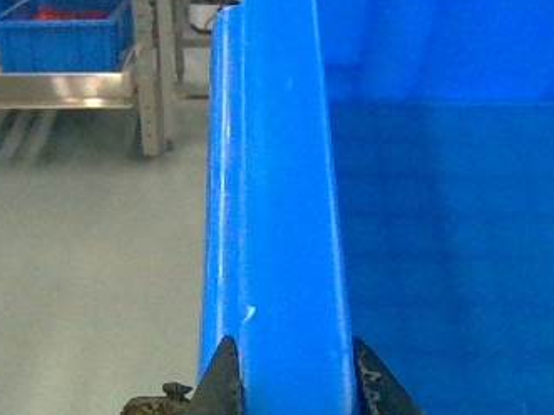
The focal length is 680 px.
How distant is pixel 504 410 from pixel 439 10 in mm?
159

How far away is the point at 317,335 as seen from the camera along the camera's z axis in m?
0.093

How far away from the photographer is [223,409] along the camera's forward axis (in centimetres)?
8.0

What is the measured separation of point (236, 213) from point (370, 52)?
0.672 ft

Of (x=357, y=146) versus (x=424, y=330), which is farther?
(x=357, y=146)

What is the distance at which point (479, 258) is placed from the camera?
292 mm

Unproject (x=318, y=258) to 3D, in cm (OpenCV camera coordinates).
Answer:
(0.6, 0.8, 10.1)

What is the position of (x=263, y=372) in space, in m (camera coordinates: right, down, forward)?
(-0.002, 0.022, 0.089)

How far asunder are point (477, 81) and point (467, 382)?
14.0 centimetres

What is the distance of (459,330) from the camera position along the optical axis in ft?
0.894

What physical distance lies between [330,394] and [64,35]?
1.793m

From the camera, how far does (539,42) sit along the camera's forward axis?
0.985 feet

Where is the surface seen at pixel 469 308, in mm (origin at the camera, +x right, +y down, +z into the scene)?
(77, 41, 278)

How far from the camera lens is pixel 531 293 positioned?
28.4cm

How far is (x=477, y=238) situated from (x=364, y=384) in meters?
0.222

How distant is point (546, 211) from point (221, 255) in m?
0.236

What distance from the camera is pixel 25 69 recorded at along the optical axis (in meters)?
1.763

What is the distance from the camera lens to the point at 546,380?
0.264m

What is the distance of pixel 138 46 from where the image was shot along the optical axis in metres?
1.841
